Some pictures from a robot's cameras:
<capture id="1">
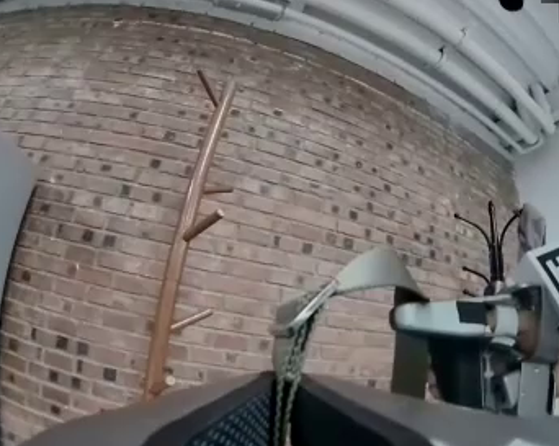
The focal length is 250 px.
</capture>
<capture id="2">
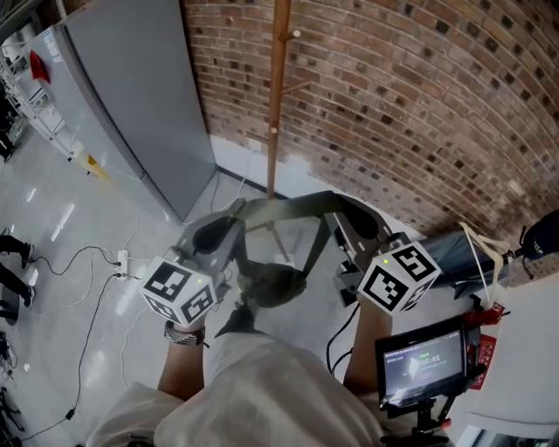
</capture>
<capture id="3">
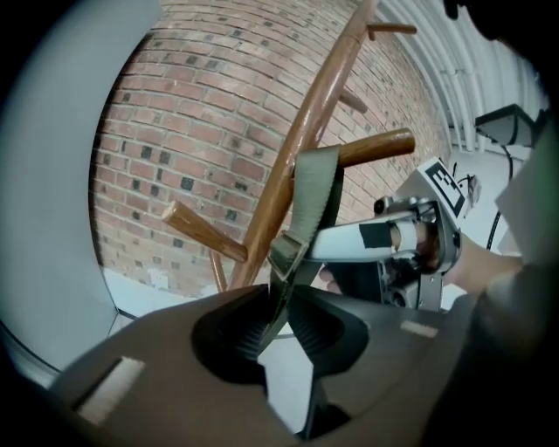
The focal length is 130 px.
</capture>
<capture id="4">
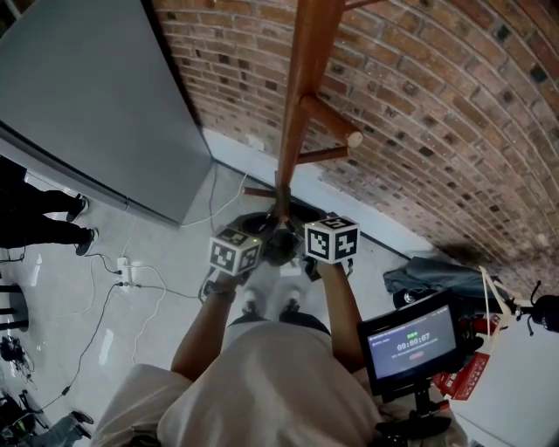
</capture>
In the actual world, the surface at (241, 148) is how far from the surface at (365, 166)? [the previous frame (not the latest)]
48.5 cm.
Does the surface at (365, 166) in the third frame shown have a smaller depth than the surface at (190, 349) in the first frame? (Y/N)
Y.
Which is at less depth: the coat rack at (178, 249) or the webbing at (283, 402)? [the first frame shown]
The webbing.
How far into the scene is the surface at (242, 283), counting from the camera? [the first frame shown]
77.7 cm.
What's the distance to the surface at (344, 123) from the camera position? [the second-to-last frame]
38.2 cm.
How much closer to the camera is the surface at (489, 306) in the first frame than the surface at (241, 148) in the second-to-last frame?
19.1 cm.
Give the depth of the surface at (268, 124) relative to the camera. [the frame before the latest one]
33.4 cm.
